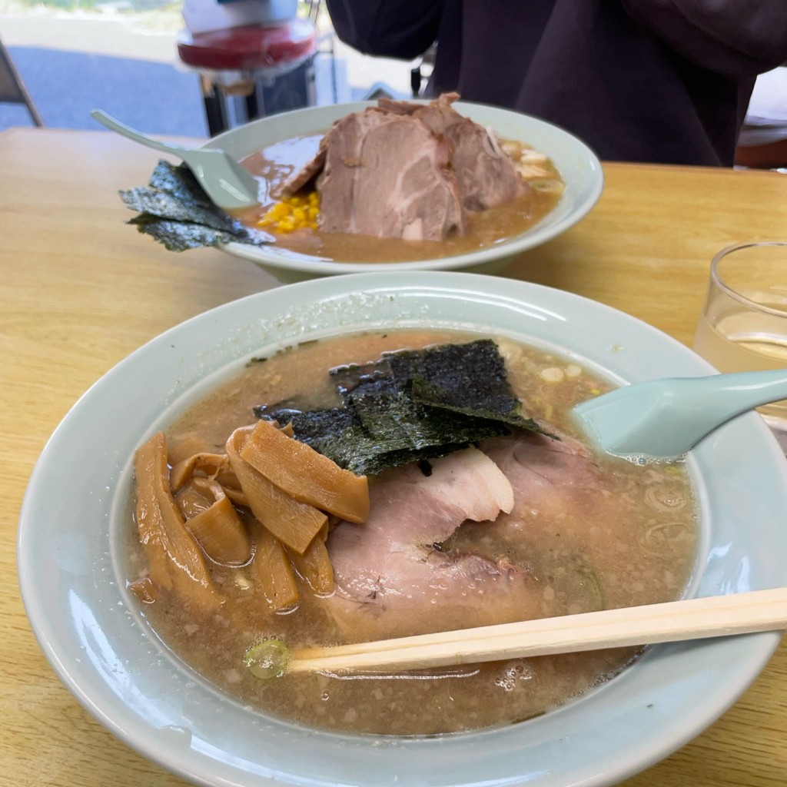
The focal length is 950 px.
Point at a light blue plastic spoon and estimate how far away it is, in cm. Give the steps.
Position in the image: (202, 166)
Opposite edges: (94, 109), (257, 197)
Size in the image = sqrt((257 - 94)^2 + (197 - 109)^2) = 185 px
True size: about 11.0 cm
Depth = focal length * true size / size in the image = 950 * 11.0 / 185 = 56.5 cm
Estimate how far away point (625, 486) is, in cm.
37.8
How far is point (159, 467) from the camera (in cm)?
36.4
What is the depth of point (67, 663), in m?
0.301
